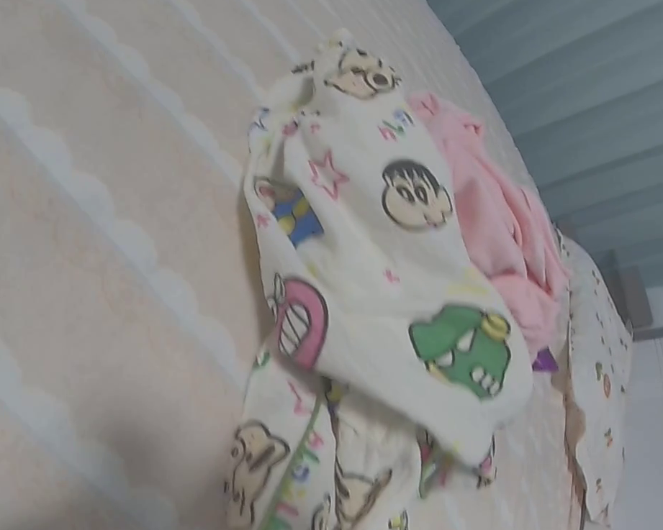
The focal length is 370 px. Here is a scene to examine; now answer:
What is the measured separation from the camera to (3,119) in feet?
0.393

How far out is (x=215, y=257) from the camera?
0.178 meters

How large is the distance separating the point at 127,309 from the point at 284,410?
0.263 feet

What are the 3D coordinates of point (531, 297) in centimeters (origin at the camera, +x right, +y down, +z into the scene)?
(16.2, 1.8, 30.3)

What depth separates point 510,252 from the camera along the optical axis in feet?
0.852

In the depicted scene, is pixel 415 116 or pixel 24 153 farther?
pixel 415 116

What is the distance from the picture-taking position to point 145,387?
0.130m

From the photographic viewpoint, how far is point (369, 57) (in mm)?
215

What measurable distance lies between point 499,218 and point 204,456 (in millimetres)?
226

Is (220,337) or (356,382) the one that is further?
(220,337)

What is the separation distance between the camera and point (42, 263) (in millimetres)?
115

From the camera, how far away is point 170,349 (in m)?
0.144

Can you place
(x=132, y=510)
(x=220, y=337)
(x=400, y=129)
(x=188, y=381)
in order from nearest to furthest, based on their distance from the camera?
(x=132, y=510) < (x=188, y=381) < (x=220, y=337) < (x=400, y=129)

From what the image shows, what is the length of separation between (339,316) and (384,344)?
0.070 ft

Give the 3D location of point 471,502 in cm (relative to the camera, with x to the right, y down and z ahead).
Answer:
(14.8, 20.9, 31.4)

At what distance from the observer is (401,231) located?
169 mm

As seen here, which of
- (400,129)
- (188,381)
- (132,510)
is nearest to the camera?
(132,510)

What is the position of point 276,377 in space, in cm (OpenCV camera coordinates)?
(-2.4, 5.1, 16.7)

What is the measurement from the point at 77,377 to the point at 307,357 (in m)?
0.091

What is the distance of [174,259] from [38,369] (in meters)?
0.077

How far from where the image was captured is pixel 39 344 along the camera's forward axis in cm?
10.4

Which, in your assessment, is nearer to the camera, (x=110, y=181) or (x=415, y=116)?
(x=110, y=181)

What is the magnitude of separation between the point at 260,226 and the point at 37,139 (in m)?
0.106
